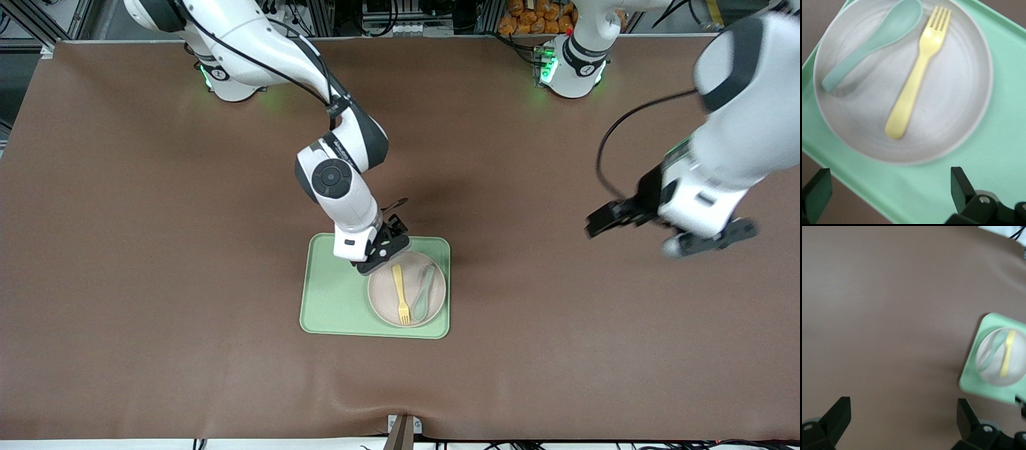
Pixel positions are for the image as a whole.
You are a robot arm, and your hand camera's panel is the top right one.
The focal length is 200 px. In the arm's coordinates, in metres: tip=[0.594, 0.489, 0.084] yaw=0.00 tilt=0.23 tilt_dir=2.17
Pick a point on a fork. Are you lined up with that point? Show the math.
Fork: at (917, 81)
Going straight down, the gripper lands at: (904, 152)
Error right in the picture ≈ 0.017 m
Error up in the picture ≈ 0.084 m
Picture right, in the arm's axes = (cos(yaw), sin(yaw)) = (cos(0.00), sin(0.00)) = (1.000, 0.000)
Picture up, in the arm's axes = (-sin(yaw), cos(yaw)) = (0.000, 1.000)
Move = error right · picture right + error up · picture up = 0.017 · (1.000, 0.000) + 0.084 · (0.000, 1.000) = (0.017, 0.084) m
New position = tip + move = (0.594, 0.489) + (0.017, 0.084) = (0.611, 0.573) m
Length of the move = √(0.017² + 0.084²) = 0.086 m
Lined up (within 0.02 m)? 0.086 ≥ 0.02, so no
